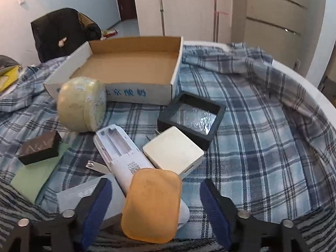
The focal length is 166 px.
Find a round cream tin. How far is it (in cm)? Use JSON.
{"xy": [82, 103], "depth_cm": 17.1}
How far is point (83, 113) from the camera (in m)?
0.175
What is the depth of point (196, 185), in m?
0.163
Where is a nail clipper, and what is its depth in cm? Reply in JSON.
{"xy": [95, 165], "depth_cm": 17.9}
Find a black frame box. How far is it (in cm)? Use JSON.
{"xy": [193, 117], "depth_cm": 22.1}
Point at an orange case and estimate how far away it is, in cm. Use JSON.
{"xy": [152, 206], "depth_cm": 11.7}
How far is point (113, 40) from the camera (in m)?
0.333
